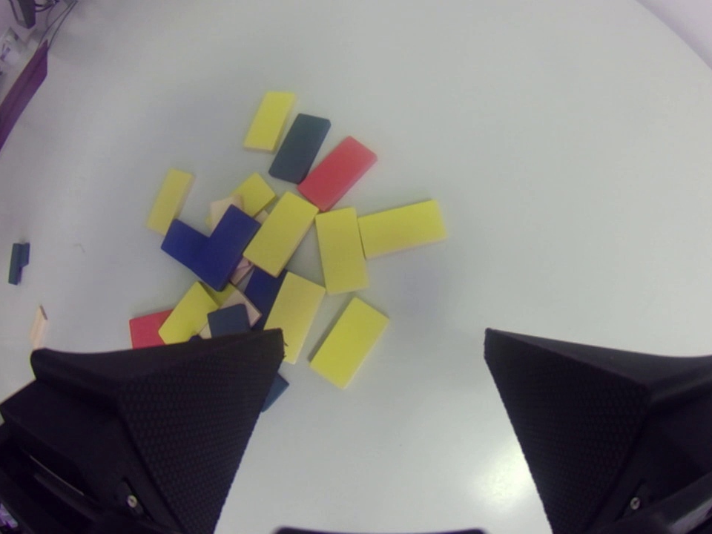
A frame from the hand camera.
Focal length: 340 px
Is the yellow brick at x=347, y=341 at less than 90 millimeters from the camera?
no
How far would I have to move to get from the point at x=340, y=420 to the yellow brick at x=347, y=341 in a straight line?
about 43 millimeters
Is the point at x=269, y=443 at a shallower depth than the point at x=230, y=380?
no
